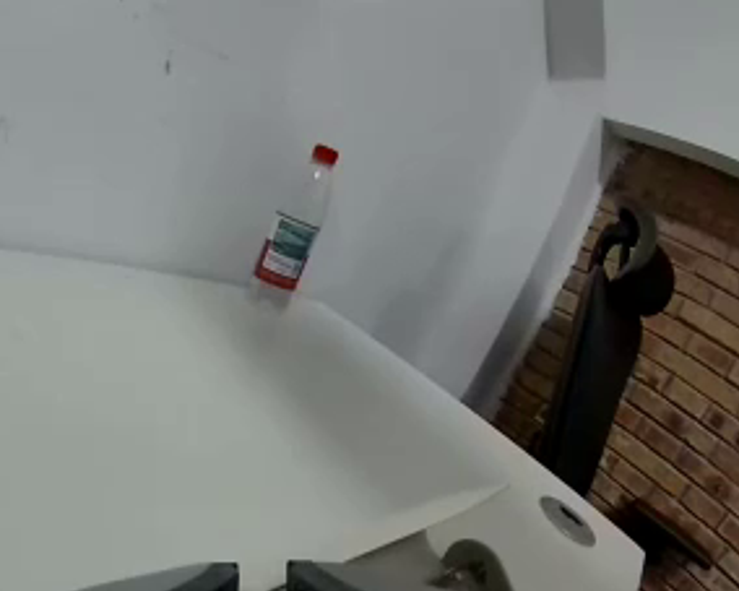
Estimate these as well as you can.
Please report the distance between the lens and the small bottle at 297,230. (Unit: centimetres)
52

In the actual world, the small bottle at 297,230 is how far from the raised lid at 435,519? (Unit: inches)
15

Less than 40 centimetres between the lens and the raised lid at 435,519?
yes

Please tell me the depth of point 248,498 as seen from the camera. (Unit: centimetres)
20

